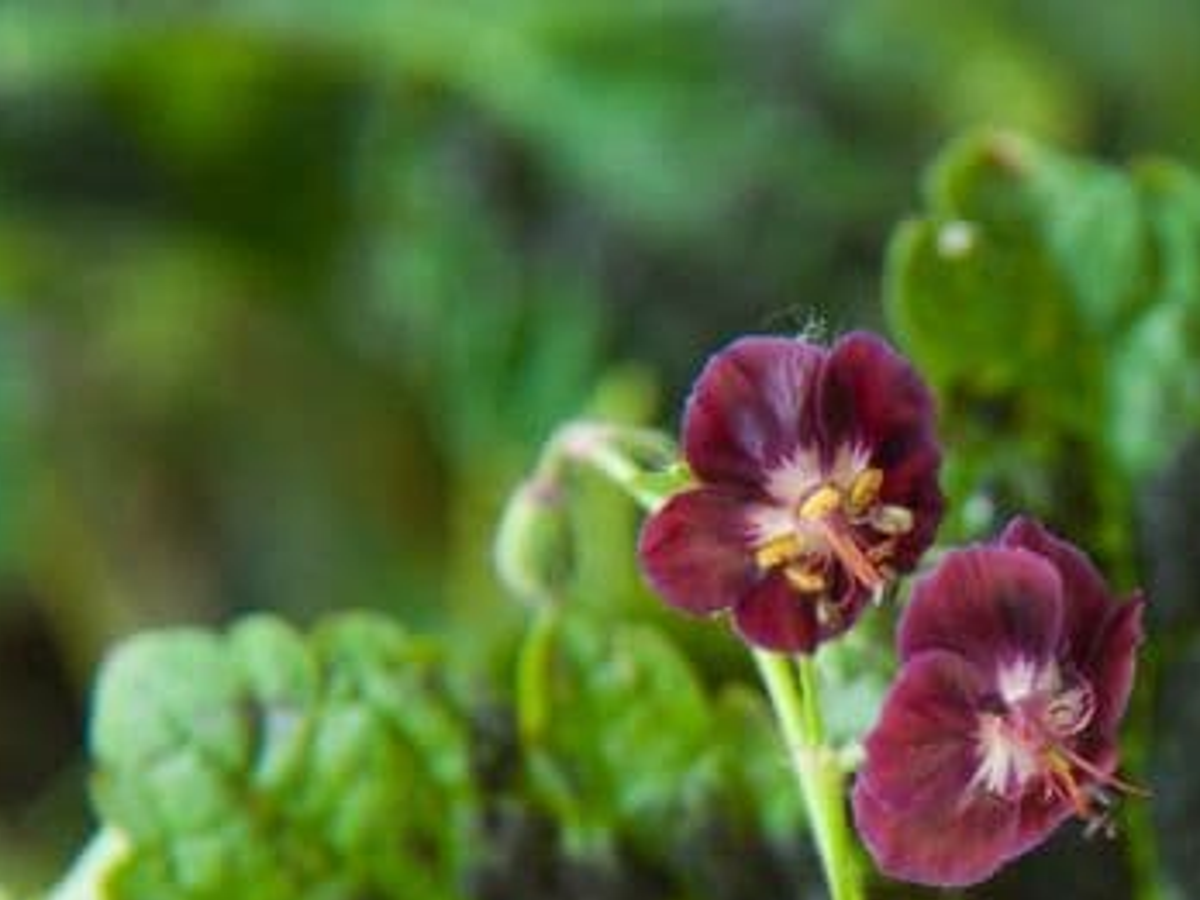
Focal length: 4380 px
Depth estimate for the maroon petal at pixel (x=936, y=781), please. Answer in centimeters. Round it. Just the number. 28
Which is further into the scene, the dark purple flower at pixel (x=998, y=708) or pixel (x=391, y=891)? pixel (x=391, y=891)
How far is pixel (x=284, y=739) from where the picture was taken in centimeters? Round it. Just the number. 34
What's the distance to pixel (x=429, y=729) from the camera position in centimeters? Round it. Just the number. 34
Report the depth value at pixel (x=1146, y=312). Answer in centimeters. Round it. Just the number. 36
